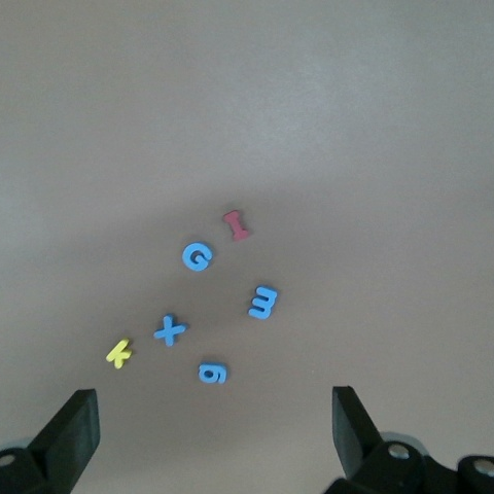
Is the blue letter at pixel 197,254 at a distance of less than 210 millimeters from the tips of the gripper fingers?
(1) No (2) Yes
1
